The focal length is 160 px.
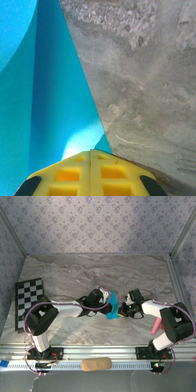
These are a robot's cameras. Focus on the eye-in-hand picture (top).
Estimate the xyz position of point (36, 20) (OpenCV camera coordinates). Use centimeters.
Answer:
(-3.1, -3.9, 7.8)

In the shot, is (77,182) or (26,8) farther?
(26,8)

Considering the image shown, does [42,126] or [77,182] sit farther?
[42,126]

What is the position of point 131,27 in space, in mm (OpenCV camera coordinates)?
(12, -25, 56)

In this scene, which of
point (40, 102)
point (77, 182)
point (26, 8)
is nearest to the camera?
point (77, 182)

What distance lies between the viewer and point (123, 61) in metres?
0.062

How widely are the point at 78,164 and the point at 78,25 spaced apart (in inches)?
2.45

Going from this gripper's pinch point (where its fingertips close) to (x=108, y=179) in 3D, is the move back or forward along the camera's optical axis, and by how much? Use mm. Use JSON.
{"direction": "back", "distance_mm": 32}

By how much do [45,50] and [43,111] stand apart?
0.131ft

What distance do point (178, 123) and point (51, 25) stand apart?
0.226 feet

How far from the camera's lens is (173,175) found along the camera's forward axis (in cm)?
6.8

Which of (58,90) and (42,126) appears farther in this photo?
(42,126)

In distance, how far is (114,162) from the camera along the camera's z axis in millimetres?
75

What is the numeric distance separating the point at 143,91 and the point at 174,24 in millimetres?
24

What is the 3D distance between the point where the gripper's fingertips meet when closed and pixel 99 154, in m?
0.012

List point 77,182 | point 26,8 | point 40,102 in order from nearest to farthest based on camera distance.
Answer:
point 77,182, point 26,8, point 40,102

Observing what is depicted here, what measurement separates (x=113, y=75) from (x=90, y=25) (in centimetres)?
2.2

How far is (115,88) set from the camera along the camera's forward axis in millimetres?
69

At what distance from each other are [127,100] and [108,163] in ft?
0.101

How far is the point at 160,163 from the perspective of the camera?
2.72 inches

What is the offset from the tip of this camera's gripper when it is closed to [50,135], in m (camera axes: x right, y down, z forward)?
(-0.028, -0.010, 0.014)

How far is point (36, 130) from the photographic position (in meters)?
0.112

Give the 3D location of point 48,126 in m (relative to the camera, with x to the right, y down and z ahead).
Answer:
(-0.034, 0.019, 0.105)

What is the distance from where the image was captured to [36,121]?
110 millimetres

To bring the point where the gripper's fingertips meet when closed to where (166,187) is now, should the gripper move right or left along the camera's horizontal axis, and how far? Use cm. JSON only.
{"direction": "right", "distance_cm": 3.5}

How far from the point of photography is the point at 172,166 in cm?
6.7

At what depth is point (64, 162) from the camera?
0.247 feet
